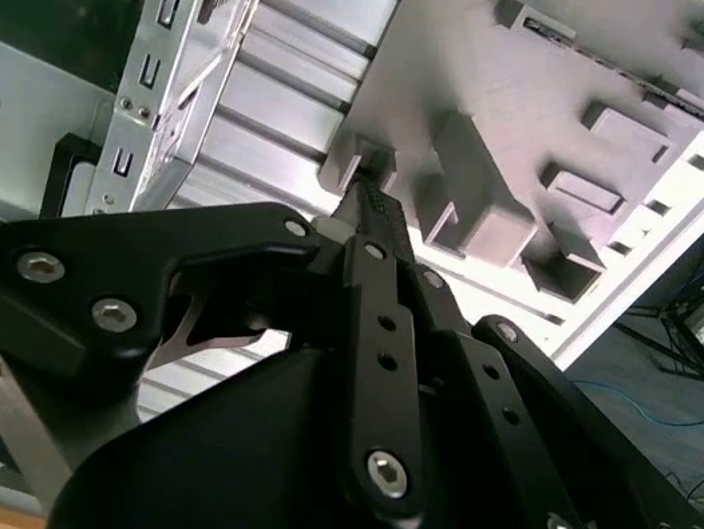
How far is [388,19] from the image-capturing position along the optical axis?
32.2 centimetres

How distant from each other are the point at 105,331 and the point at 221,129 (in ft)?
1.027

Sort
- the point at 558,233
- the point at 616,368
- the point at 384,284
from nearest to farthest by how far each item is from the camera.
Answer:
1. the point at 384,284
2. the point at 558,233
3. the point at 616,368

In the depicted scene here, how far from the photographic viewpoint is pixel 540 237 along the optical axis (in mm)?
401

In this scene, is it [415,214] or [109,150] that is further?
[415,214]

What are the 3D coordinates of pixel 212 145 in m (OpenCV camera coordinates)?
(-0.099, -0.084, 0.368)

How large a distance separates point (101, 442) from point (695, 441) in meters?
2.198

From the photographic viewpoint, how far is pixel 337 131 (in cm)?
36.2

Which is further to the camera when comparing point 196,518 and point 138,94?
point 138,94

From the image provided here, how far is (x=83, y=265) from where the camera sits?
0.079m

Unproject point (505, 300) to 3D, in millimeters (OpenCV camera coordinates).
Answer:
(126, 30, 445)

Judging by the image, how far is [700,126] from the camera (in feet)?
1.080

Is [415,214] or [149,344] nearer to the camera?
[149,344]

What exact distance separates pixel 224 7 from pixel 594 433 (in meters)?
0.199

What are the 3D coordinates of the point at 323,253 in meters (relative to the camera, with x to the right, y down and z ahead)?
(-0.007, -0.003, 0.123)

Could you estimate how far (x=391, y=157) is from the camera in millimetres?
348

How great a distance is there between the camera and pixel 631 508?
8.7 cm

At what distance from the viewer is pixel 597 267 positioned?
36.8cm

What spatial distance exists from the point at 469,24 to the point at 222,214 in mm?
269

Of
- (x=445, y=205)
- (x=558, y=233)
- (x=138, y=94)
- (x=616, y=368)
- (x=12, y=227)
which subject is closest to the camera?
(x=12, y=227)

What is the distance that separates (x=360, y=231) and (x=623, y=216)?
12.61 inches

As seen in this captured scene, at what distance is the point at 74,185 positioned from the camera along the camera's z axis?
20.1cm

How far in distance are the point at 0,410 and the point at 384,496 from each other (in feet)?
0.185
